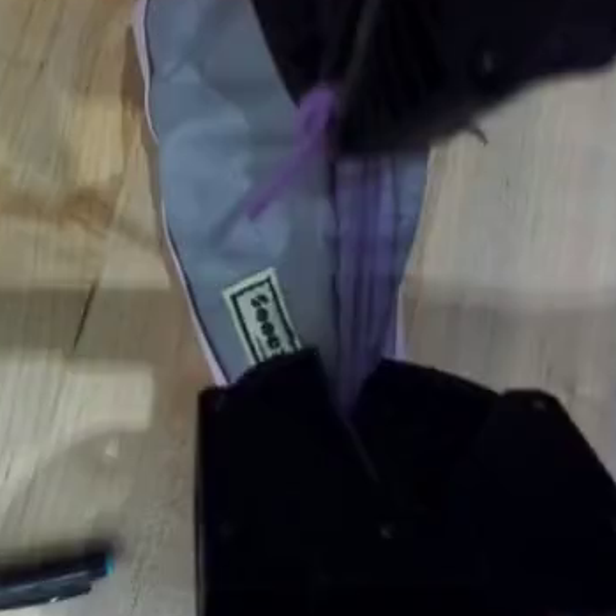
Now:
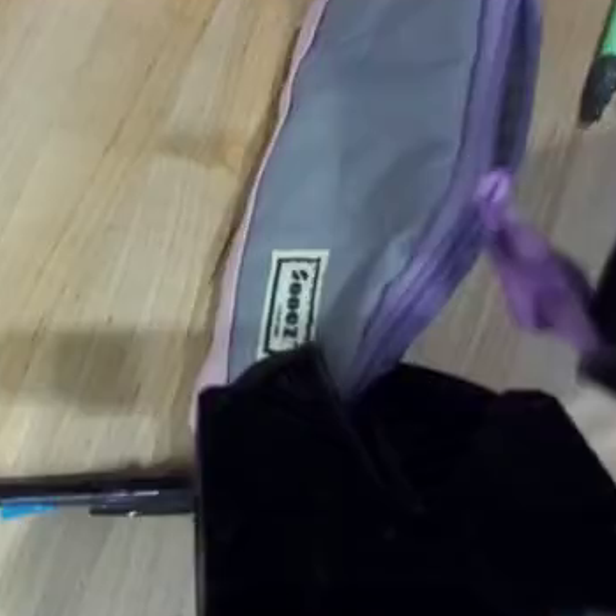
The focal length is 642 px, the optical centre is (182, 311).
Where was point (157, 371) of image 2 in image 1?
[26, 450]
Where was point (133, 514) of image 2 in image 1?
[11, 606]
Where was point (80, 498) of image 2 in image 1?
out of view
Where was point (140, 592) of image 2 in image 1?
out of view
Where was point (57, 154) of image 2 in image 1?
out of view
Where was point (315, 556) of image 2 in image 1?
on the gripper
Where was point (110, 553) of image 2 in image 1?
out of view
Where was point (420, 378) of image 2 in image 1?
on the gripper
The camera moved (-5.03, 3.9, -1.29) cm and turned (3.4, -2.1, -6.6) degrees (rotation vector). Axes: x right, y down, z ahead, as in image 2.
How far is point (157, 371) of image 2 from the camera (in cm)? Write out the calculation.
Same point in image 1: (26, 450)
Lens distortion: small
Corrected for the turn = (26, 450) rotated by (-3.4, 2.1, 6.6) degrees = (32, 471)
Parallax in x = 32 − 157 = -125 px
Pixels from centre = 32 − 182 = -150 px
Depth = (focal length × move right − pixels from centre × move ahead) ÷ parallax = (642 × (-5.03) − (-150) × (-1.29)) ÷ (-125) = (-3229.26 − 193.5) ÷ (-125) = -3422.76 ÷ (-125) = 27.4 cm
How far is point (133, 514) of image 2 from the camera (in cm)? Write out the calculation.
Same point in image 1: (11, 606)
Lens distortion: small
Corrected for the turn = (11, 606) rotated by (-3.4, 2.1, 6.6) degrees = (-4, 629)
Parallax in x = -4 − 133 = -137 px
Pixels from centre = -4 − 182 = -186 px
Depth = (focal length × move right − pixels from centre × move ahead) ÷ parallax = (642 × (-5.03) − (-186) × (-1.29)) ÷ (-137) = (-3229.26 − 239.94) ÷ (-137) = -3469.2 ÷ (-137) = 25.3 cm
